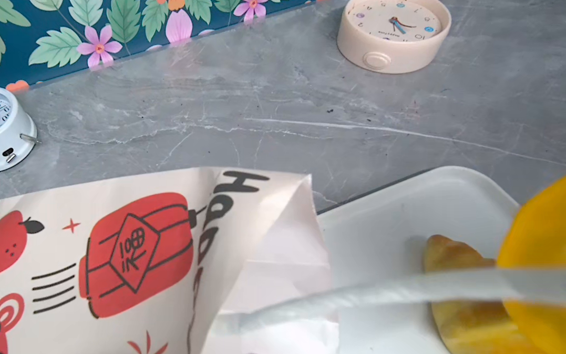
**Question:** Estimate the depth separation of the point at x=120, y=12 relative to the point at x=502, y=308.
[a] 16.4 inches [b] 8.2 inches
**Answer:** b

**Question:** Estimate the depth separation of the point at x=508, y=77 relative to the paper bag at x=30, y=337.
[a] 9.6 inches [b] 15.8 inches
**Answer:** b

**Question:** Estimate the depth separation of the point at x=449, y=121 relative to the point at x=68, y=205.
[a] 11.7 inches [b] 8.2 inches
**Answer:** a

**Question:** What's the range from the camera to the point at x=172, y=41?
[a] 13.2 inches [b] 21.4 inches
**Answer:** b

